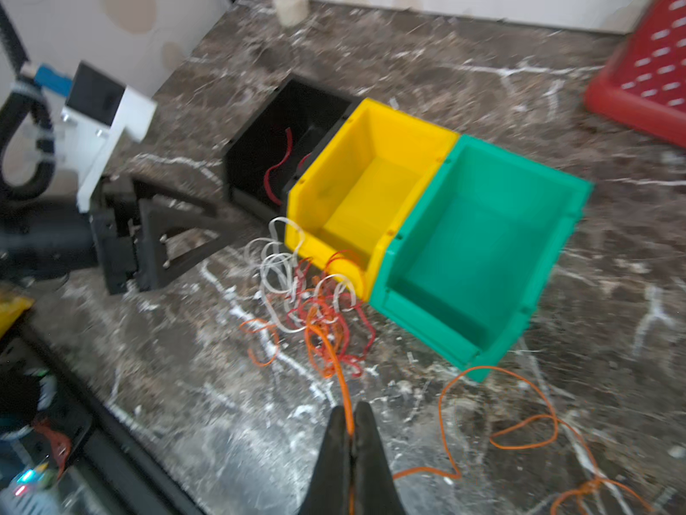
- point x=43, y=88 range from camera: 194 mm
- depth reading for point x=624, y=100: 306 mm
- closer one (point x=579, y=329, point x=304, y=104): point x=579, y=329
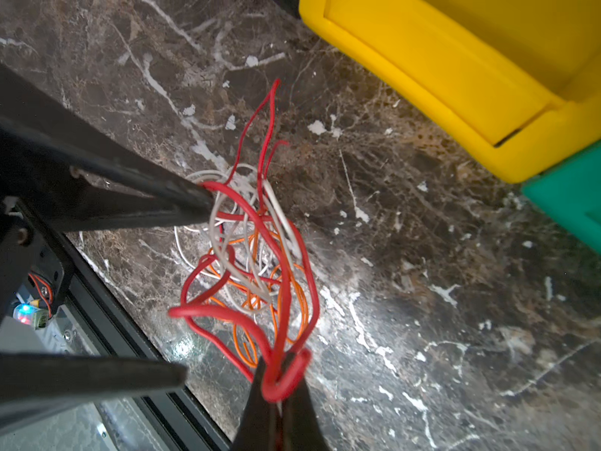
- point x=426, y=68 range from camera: 102 mm
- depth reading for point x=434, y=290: 143 mm
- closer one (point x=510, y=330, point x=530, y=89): point x=530, y=89
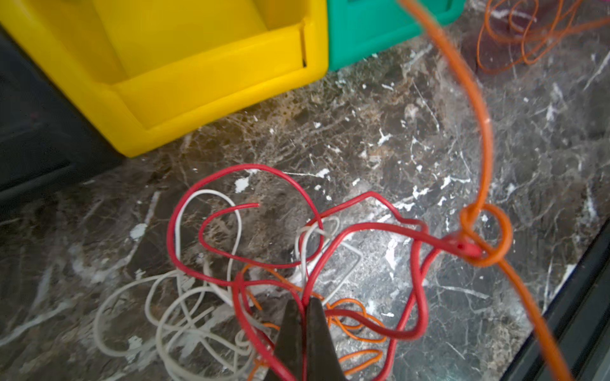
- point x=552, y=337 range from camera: 171 mm
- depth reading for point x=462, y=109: 187 mm
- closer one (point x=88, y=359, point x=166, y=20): point x=88, y=359
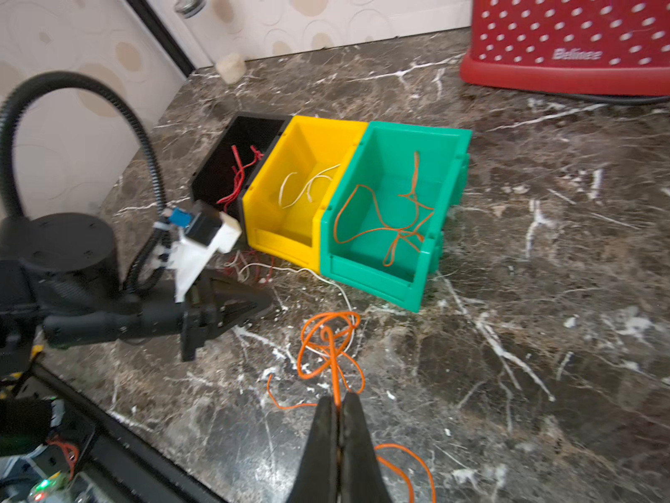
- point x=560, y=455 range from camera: 226 mm
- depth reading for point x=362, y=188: 349 mm
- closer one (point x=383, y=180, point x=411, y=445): point x=411, y=445
